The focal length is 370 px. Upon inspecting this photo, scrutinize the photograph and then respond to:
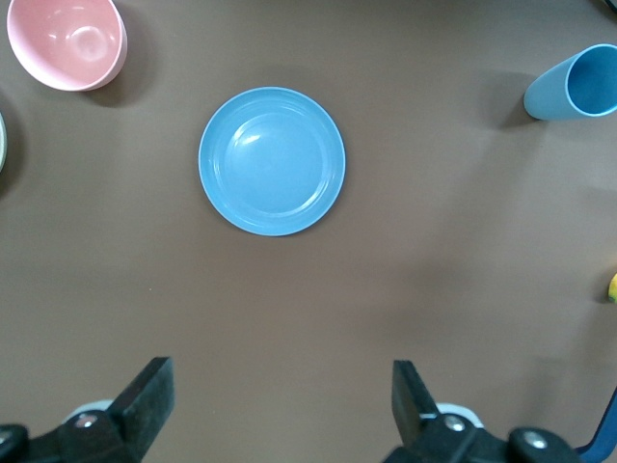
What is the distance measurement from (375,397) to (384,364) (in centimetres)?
5.8

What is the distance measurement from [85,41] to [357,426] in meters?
0.682

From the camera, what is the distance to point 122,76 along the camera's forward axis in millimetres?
507

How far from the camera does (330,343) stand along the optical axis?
57.0cm

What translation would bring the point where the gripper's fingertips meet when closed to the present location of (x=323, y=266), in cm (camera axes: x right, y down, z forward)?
(2.9, -1.0, 38.8)

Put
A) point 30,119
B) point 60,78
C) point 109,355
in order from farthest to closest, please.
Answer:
point 109,355 → point 30,119 → point 60,78

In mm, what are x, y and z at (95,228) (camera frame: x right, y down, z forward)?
(-311, -7, 537)

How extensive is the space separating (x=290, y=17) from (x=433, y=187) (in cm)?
30.6

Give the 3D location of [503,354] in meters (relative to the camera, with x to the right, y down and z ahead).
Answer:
(0.301, 0.190, 0.578)

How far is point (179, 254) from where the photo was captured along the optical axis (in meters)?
0.545

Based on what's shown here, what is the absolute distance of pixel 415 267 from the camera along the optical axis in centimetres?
55.4

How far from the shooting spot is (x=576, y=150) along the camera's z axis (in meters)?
0.533

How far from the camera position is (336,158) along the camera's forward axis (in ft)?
1.692

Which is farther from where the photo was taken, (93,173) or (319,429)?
(319,429)

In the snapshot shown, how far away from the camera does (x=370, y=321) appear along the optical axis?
1.855 feet

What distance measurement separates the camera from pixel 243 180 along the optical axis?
0.525m

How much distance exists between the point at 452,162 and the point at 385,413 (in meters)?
0.400

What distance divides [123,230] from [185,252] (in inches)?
3.70

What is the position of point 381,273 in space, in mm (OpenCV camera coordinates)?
(104, 60, 555)

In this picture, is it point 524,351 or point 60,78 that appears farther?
point 524,351

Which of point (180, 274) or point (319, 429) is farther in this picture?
point (319, 429)

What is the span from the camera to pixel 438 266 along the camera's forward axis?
0.555 meters

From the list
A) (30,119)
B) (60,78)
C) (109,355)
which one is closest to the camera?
(60,78)

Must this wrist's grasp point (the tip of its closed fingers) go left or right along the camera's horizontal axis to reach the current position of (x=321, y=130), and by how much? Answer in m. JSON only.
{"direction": "right", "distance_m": 0.025}

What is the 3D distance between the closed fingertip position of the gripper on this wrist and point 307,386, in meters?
0.453

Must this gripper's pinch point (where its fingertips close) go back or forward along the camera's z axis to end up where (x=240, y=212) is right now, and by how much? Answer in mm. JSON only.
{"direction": "forward", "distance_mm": 364}

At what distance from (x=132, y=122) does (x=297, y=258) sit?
0.299m
